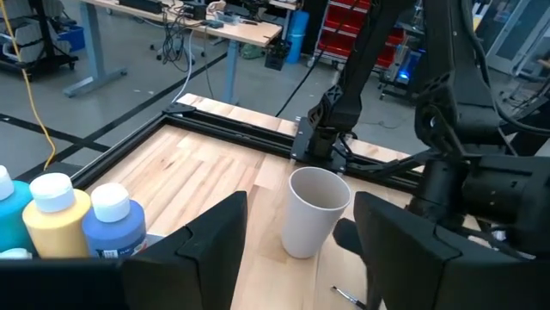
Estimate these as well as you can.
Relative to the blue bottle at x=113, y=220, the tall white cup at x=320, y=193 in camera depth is farther.
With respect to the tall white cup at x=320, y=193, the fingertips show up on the left side of the frame.
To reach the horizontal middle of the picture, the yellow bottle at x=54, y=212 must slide right.
